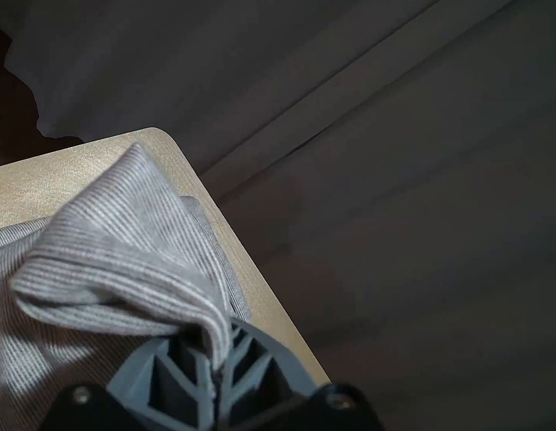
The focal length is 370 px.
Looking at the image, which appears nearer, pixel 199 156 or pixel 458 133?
pixel 458 133

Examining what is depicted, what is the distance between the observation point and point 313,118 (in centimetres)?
76.1

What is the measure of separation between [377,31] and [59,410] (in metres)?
0.734

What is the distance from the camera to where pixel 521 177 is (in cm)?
67.0

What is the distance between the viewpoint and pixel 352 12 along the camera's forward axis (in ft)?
2.172

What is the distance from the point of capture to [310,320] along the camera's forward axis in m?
0.950

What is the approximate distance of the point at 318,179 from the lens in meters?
0.808

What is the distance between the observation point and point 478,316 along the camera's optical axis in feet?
2.596

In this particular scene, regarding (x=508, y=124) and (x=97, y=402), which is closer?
(x=97, y=402)

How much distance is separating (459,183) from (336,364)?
0.549 metres

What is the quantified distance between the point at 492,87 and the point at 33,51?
117.3 cm

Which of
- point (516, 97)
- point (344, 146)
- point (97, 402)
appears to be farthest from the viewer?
point (344, 146)

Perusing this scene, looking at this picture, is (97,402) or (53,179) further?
(53,179)

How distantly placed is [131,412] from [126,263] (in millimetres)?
45

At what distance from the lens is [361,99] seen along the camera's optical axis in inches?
28.24

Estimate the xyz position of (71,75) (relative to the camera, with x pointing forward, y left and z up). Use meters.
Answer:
(0.943, 0.568, 0.398)

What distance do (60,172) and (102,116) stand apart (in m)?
0.861

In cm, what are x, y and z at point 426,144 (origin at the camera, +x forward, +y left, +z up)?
(70.9, -27.8, 13.0)

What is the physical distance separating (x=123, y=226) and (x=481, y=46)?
702mm

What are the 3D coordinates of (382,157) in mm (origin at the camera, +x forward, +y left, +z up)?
(747, -206, 112)

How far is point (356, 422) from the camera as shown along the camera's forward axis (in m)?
0.073

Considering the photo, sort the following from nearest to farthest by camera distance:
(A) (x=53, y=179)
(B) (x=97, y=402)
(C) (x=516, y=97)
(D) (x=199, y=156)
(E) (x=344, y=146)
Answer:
1. (B) (x=97, y=402)
2. (A) (x=53, y=179)
3. (C) (x=516, y=97)
4. (E) (x=344, y=146)
5. (D) (x=199, y=156)

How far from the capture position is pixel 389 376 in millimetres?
925
